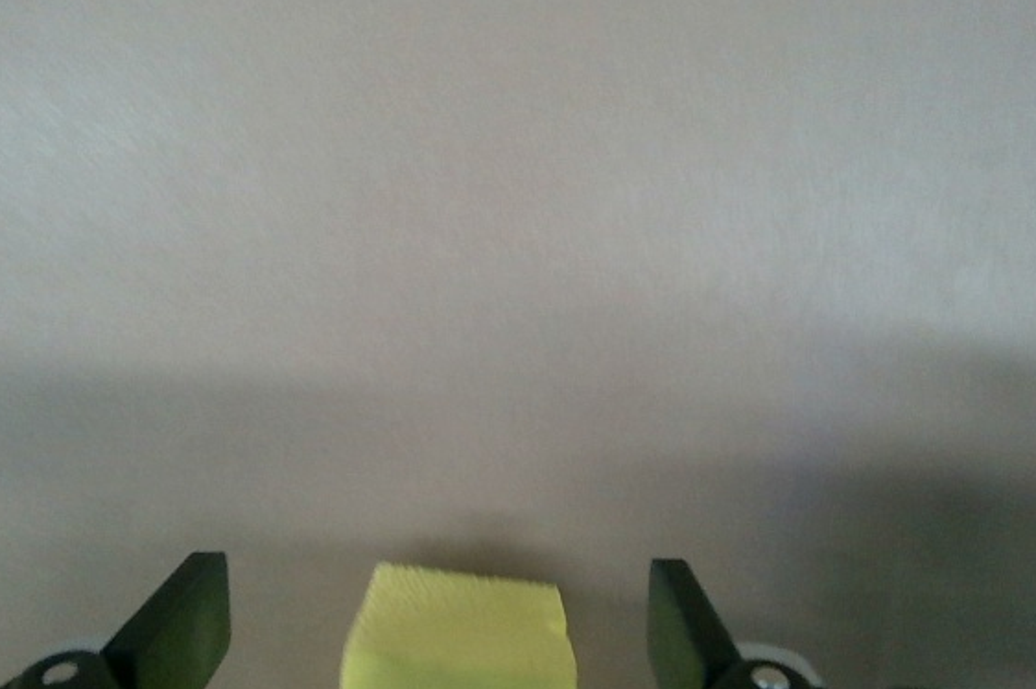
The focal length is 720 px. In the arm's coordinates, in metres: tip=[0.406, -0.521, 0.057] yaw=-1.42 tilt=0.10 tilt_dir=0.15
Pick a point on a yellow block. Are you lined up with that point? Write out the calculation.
Yellow block: at (454, 664)
Going straight down, the gripper lands at: (453, 521)
Error right in the image ≈ 0.003 m
Error up in the image ≈ -0.021 m
Image right, in the arm's axes = (cos(yaw), sin(yaw)) = (cos(-1.42), sin(-1.42)) = (0.150, -0.989)
Image up, in the arm's axes = (-sin(yaw), cos(yaw)) = (0.989, 0.150)
Move = error right × image right + error up × image up = 0.003 × (0.150, -0.989) + (-0.021) × (0.989, 0.150) = (-0.020, -0.006) m
New position = tip + move = (0.406, -0.521) + (-0.020, -0.006) = (0.386, -0.527) m
Distance to move = √((-0.020)² + (-0.006)²) = 0.021 m
Lined up (within 0.02 m)? 0.021 ≥ 0.02, so no
